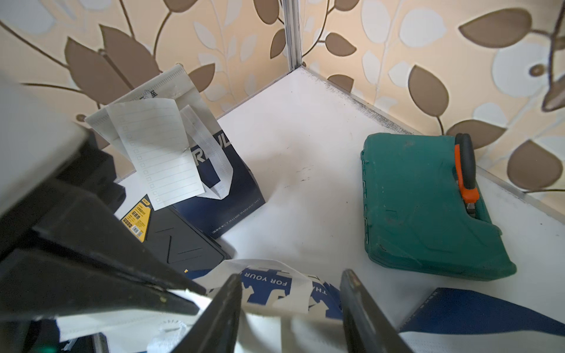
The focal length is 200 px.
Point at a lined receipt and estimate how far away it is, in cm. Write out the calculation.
Position in the image: (146, 120)
Edges: (139, 100), (176, 202)
Apparent span = √((176 - 139)² + (202 - 100)²) = 109 px
True span ≈ 13.1 cm
Depth = focal length × true span / apparent span = 200 × 13.1 / 109 = 24.0 cm
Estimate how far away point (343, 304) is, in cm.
9.6
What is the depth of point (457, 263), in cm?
28.2
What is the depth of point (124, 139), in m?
0.228
